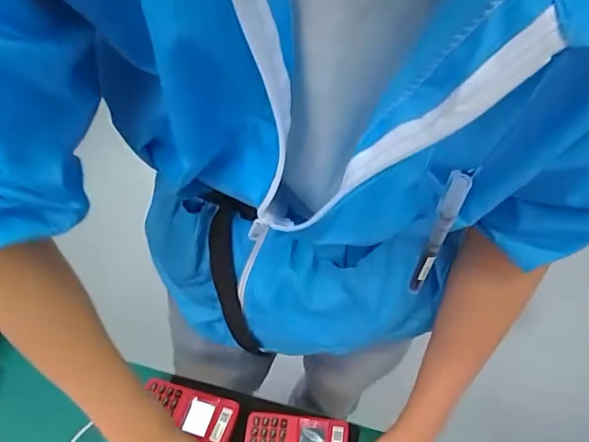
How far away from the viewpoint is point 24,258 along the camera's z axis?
16.46 inches

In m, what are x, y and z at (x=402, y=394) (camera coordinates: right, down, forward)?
(0.179, 0.287, 0.771)

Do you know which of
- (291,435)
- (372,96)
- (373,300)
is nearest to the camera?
(372,96)

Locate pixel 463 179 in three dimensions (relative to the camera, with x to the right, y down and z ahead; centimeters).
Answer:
(9.8, -2.3, 28.2)

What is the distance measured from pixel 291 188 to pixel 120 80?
0.523 ft

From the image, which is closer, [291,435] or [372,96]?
[372,96]

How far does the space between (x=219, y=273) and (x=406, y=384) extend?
0.436 metres

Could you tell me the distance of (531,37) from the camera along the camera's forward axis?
0.193 metres

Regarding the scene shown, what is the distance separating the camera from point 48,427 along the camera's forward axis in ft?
2.236

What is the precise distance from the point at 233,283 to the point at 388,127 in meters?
0.272

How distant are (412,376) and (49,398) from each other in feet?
1.752

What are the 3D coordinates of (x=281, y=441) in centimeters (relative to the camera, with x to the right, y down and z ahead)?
(-1.5, 26.2, 55.7)

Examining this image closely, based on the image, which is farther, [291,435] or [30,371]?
[30,371]

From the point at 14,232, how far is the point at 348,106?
0.238 m

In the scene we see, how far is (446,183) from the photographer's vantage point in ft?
0.950

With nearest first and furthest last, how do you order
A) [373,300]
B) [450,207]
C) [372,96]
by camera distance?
[372,96], [450,207], [373,300]

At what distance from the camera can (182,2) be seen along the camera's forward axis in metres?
0.223

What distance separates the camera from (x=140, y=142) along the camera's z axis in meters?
0.386

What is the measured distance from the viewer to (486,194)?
30.0 centimetres

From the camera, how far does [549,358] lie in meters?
2.069

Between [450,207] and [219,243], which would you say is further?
[219,243]

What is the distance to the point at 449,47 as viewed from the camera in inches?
7.90
